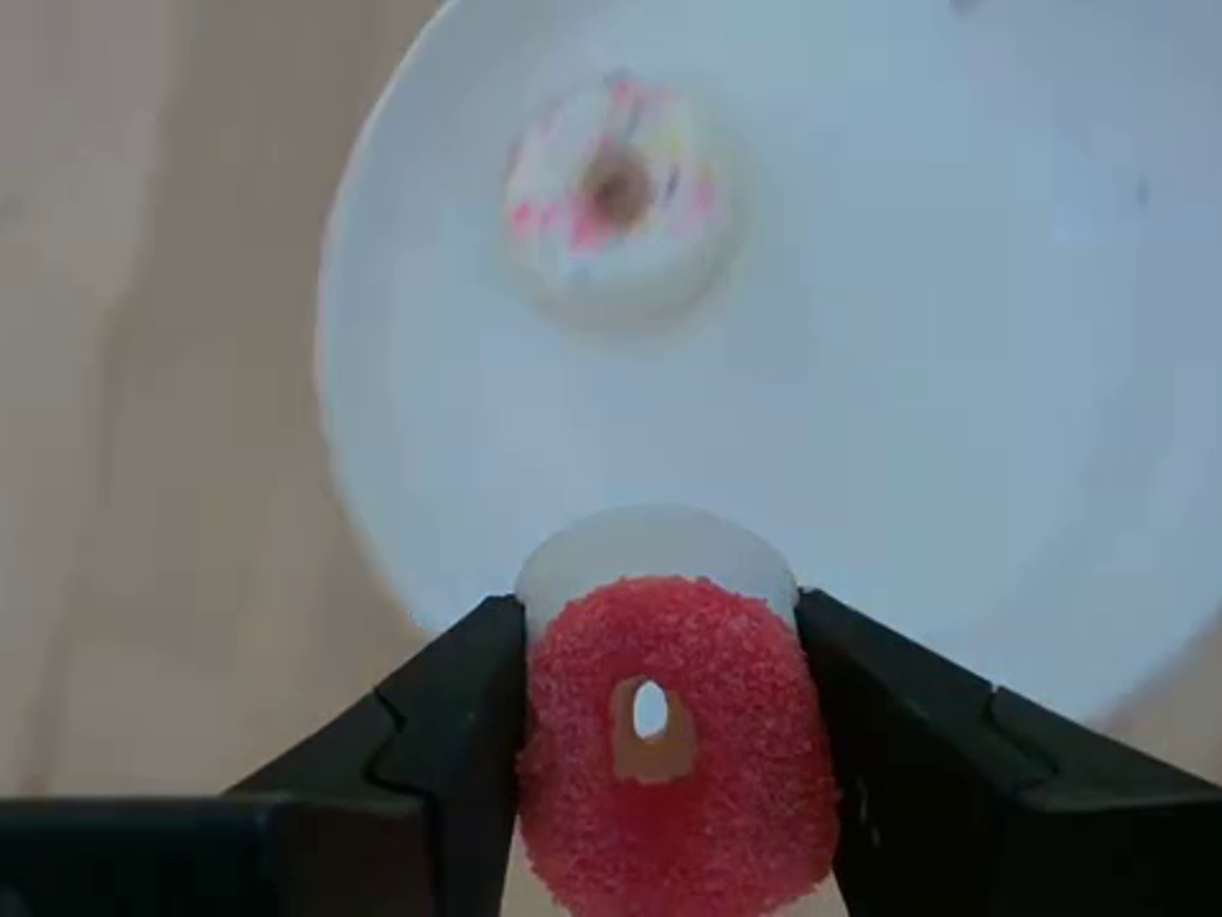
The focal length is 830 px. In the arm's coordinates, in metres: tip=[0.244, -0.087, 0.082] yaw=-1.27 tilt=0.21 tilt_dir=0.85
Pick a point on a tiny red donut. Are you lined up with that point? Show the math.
Tiny red donut: pixel (670, 747)
Spot straight below the gripper: (645, 609)
Error right in the picture ≈ 0.004 m
Error up in the picture ≈ -0.005 m
Picture right, in the arm's axes = (cos(yaw), sin(yaw)) = (cos(-1.27), sin(-1.27)) = (0.296, -0.955)
Picture up, in the arm's axes = (-sin(yaw), cos(yaw)) = (0.955, 0.296)
Move = error right * picture right + error up * picture up = 0.004 * (0.296, -0.955) + (-0.005) * (0.955, 0.296) = (-0.004, -0.005) m
Goal = tip + move = (0.244, -0.087) + (-0.004, -0.005) = (0.240, -0.092) m
Length of the move = sqrt((-0.004)^2 + (-0.005)^2) = 0.006 m
Lined up (within 0.02 m)? 0.006 < 0.02, so yes
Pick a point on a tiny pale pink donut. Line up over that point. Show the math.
Tiny pale pink donut: pixel (617, 189)
Spot straight below the gripper: (645, 609)
Error right in the picture ≈ -0.009 m
Error up in the picture ≈ 0.065 m
Picture right, in the arm's axes = (cos(yaw), sin(yaw)) = (cos(-1.27), sin(-1.27)) = (0.296, -0.955)
Picture up, in the arm's axes = (-sin(yaw), cos(yaw)) = (0.955, 0.296)
Move = error right * picture right + error up * picture up = -0.009 * (0.296, -0.955) + 0.065 * (0.955, 0.296) = (0.059, 0.028) m
Goal = tip + move = (0.244, -0.087) + (0.059, 0.028) = (0.303, -0.059) m
Length of the move = sqrt(0.059^2 + 0.028^2) = 0.065 m
Lined up to begin with (within 0.02 m)? 0.065 >= 0.02, so no
